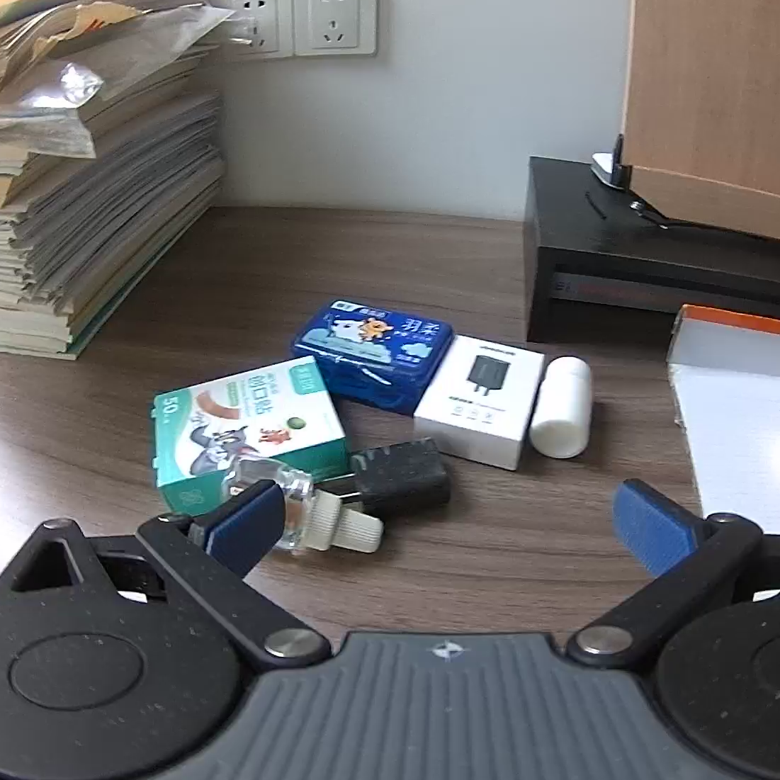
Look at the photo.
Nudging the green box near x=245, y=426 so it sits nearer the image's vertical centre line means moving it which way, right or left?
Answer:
right
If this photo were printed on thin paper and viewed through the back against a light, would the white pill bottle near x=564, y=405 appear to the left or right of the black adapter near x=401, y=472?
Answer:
left
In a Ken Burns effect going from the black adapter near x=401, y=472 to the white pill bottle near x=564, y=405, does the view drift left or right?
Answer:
right
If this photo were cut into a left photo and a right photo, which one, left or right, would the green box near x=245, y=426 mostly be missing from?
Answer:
right
